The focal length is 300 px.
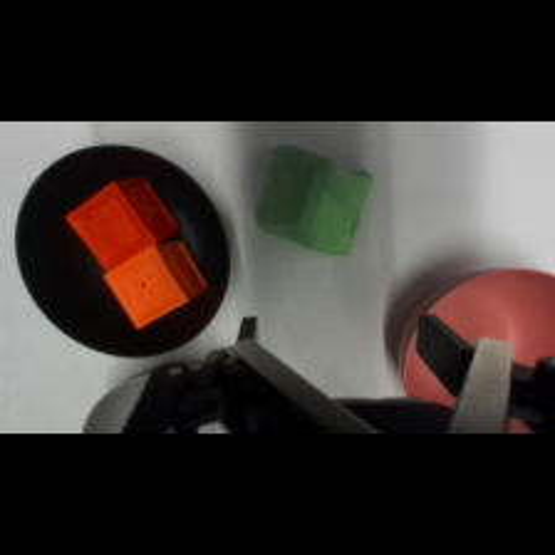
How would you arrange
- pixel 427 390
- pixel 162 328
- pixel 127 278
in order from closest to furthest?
pixel 127 278 → pixel 162 328 → pixel 427 390

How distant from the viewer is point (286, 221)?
25.9 centimetres

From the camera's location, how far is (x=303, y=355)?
323 mm

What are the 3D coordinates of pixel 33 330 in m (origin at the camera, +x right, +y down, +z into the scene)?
(-0.262, 0.053, 0.320)

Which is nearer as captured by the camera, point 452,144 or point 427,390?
point 452,144

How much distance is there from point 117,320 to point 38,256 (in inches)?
3.27

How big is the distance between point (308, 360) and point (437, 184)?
21.9 centimetres

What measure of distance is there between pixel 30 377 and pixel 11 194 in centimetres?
19.6

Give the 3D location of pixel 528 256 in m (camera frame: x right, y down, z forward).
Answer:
(0.252, -0.025, 0.301)

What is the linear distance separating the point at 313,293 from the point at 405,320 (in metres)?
0.100

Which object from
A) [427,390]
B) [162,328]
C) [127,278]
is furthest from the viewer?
[427,390]

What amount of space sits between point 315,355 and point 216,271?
13.9 centimetres

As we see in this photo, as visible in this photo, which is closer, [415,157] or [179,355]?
[415,157]

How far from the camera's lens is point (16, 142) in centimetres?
28.2

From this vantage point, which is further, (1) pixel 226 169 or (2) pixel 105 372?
(2) pixel 105 372

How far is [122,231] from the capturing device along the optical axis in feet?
0.797

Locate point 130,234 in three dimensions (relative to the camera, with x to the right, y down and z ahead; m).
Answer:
(-0.121, -0.038, 0.243)

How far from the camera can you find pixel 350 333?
1.042 ft

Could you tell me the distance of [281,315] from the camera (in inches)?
12.38

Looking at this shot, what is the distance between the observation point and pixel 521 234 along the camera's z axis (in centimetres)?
29.7

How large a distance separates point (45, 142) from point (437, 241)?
389 mm

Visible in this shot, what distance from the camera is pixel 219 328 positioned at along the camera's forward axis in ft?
1.042

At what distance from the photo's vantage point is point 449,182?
288mm
